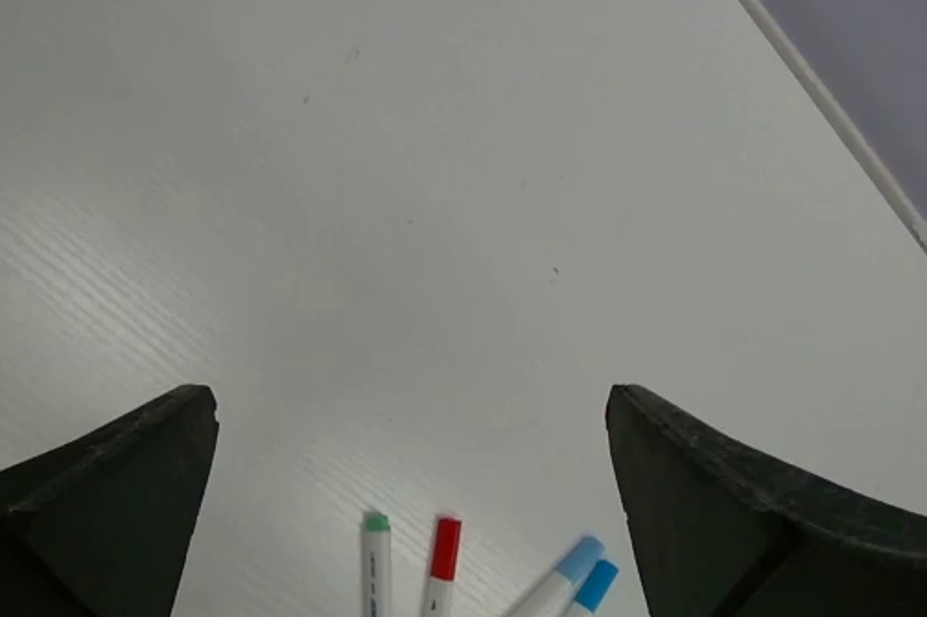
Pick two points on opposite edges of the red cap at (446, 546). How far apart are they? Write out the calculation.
Real size: about 3.1 cm
Endpoints: (441, 578), (451, 518)
Apparent size = sqrt((451 - 441)^2 + (578 - 518)^2) = 61 px
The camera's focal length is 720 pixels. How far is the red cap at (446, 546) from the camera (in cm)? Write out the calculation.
Distance from the camera = focal length * real size / apparent size = 720 * 3.1 / 61 = 36.6 cm
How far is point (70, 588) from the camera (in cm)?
9.3
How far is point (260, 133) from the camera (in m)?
0.355
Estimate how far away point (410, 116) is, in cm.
39.1
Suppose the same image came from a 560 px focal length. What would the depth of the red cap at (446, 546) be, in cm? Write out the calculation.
Distance from the camera = focal length * real size / apparent size = 560 * 3.1 / 61 = 28.5 cm
